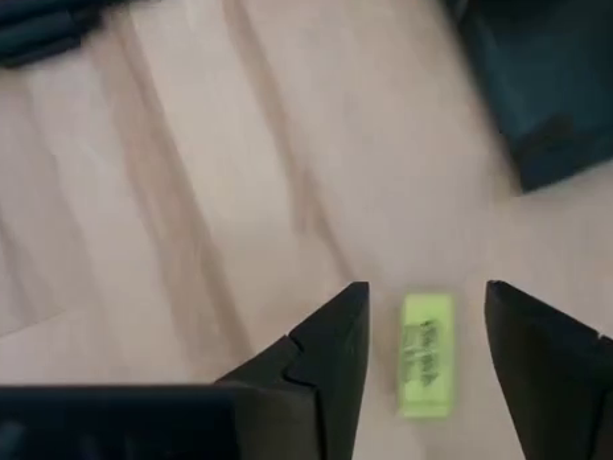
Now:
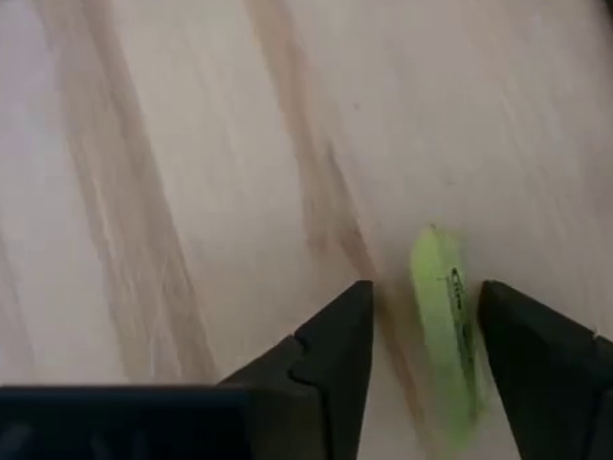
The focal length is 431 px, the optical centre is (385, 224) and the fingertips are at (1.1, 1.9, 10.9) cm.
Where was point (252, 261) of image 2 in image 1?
[259, 241]
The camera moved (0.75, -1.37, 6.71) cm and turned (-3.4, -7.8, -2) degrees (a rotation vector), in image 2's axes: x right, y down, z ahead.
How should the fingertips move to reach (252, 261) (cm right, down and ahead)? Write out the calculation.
Match in image 1: (259, 241)
Lens distortion: small
With the camera's turn undone = (259, 241) rotated by (3.4, 7.8, 2) degrees = (321, 212)
Disparity in x = 321 - 252 = 69 px
Pixels from centre = 321 - 385 = -64 px
Depth = (focal length * move right - pixels from centre * move ahead) / disparity = (431 * 0.75 - (-64) * 6.71) / 69 = (323.25 - (-429.44)) / 69 = 752.69 / 69 = 10.9 cm
Right of the camera = (x - centre x) * depth / focal length = (252 - 385) * 10.9 / 431 = -3.4 cm
Down from the camera = (y - centre y) * depth / focal length = (261 - 224) * 10.9 / 431 = 0.9 cm
From the fingertips = (right, down, depth) - fingertips = (-3.4, 0.9, 10.9) - (1.1, 1.9, 10.9) = (-4.5, -1.0, 0.0) cm
Would the fingertips close on that exact spot? maybe
